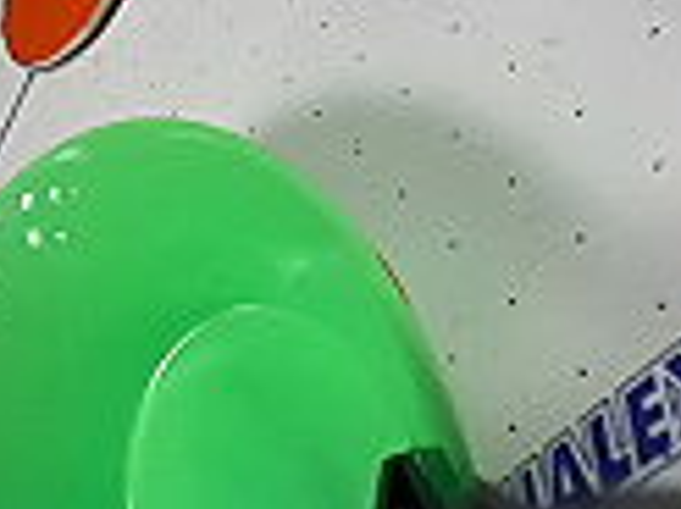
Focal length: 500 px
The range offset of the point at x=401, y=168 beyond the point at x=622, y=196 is 0.039 metres.
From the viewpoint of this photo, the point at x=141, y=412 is 0.192 metres away.
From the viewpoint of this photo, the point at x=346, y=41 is 0.184 metres away.
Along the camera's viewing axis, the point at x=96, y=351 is 0.181 metres out.
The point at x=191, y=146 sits 0.125 metres from the camera.
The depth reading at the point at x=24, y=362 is 0.174 metres.
